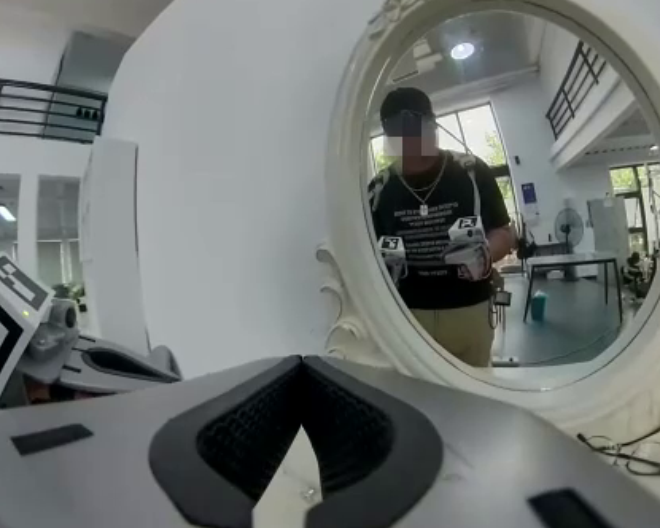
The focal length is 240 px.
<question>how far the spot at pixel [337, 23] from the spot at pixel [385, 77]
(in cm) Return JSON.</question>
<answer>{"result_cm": 19.4}</answer>
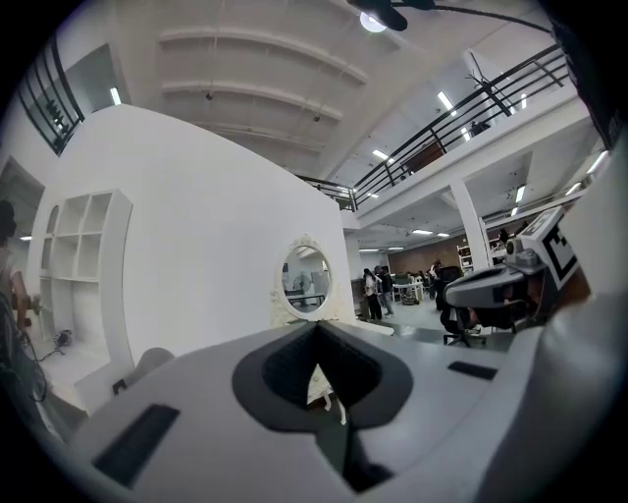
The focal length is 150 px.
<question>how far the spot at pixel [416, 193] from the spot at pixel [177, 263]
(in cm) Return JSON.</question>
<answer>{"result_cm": 362.5}</answer>
